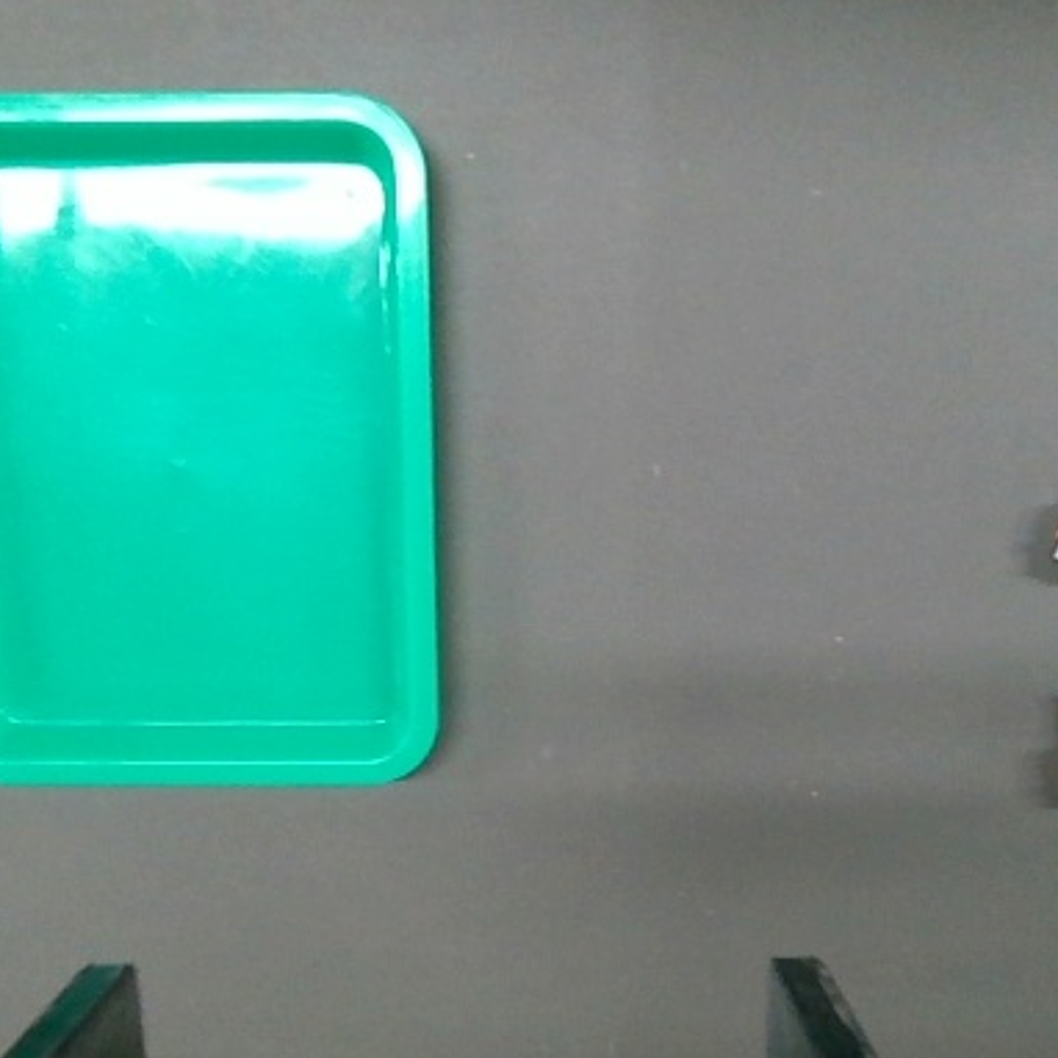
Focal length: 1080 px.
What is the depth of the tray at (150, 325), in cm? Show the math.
True size ≈ 33.2 cm
Edges: (138, 96), (153, 783)
Size in the image = √((153 − 138)² + (783 − 96)²) = 687 px
Distance = focal length × true size / size in the image = 1080 × 33.2 / 687 = 52.2 cm
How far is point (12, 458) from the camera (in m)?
0.54
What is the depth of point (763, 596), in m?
0.56
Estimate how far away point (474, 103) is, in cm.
50.7
